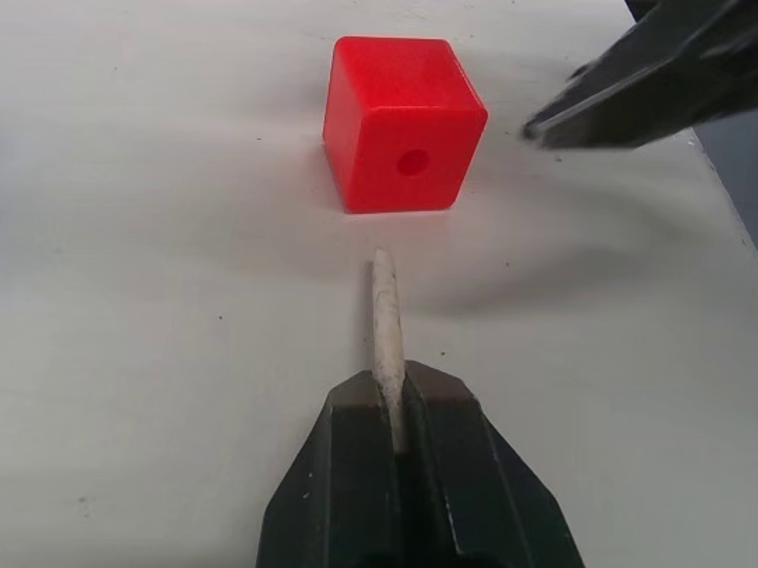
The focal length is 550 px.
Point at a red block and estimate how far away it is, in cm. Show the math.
Pixel: (400, 125)
Edge pixels: (404, 38), (404, 211)
Size in pixels = 211 − 38 = 173 px
Real size ≈ 4.1 cm
Distance = focal length × real size ÷ size in pixels = 550 × 4.1 ÷ 173 = 13.0 cm
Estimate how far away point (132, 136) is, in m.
0.149
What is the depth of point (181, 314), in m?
0.115
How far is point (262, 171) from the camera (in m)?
0.146
